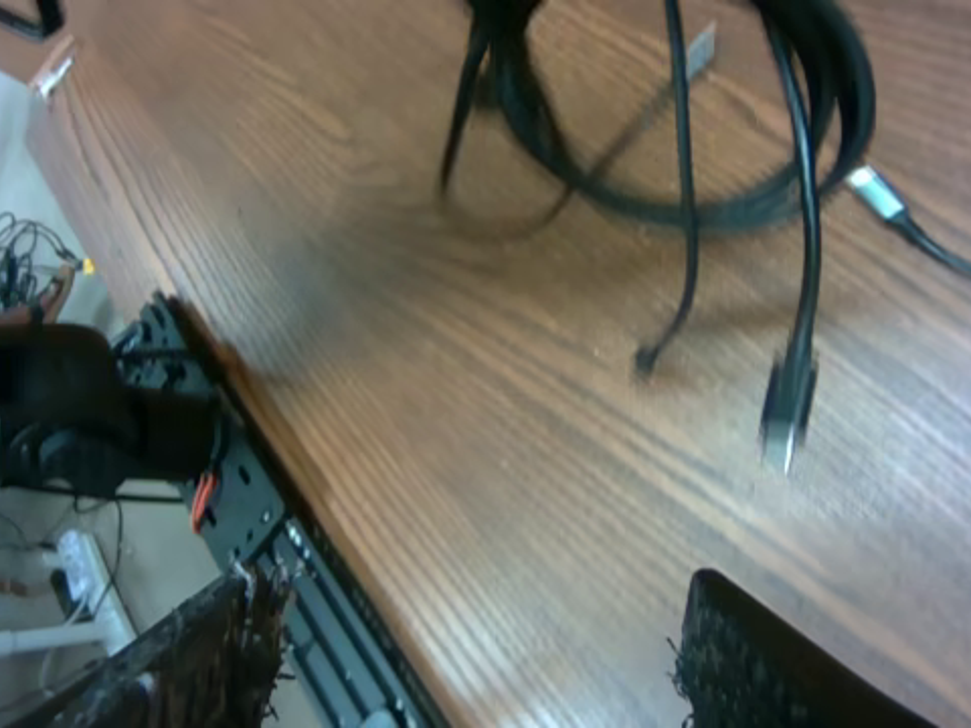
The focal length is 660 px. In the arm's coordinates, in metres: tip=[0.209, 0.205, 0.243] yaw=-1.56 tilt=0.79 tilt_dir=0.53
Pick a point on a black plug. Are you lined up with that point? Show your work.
Black plug: at (789, 393)
Spot straight below the gripper: (727, 542)
Offset right in the image ≈ 0.034 m
Offset up in the image ≈ 0.070 m
Image right, in the arm's axes = (cos(yaw), sin(yaw)) = (cos(-1.56), sin(-1.56)) = (0.011, -1.000)
Image up, in the arm's axes = (-sin(yaw), cos(yaw)) = (1.000, 0.011)
Move = offset right × image right + offset up × image up = 0.034 × (0.011, -1.000) + 0.070 × (1.000, 0.011) = (0.070, -0.033) m
New position = tip + move = (0.209, 0.205) + (0.070, -0.033) = (0.279, 0.172) m
Length of the move = √(0.070² + (-0.033)²) = 0.077 m
Lined up (within 0.02 m)? 0.077 ≥ 0.02, so no
